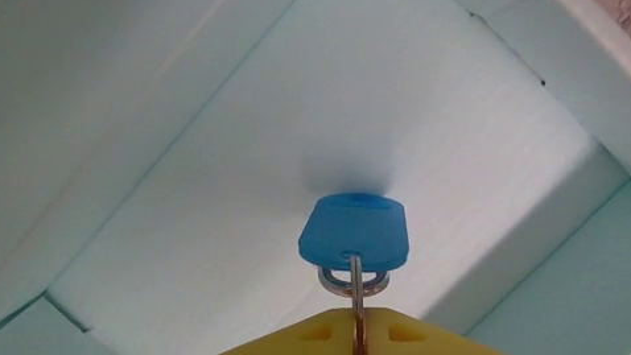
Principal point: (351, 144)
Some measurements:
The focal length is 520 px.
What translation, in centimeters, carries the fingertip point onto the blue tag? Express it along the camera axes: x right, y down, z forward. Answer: [-0.1, -1.7, 2.3]
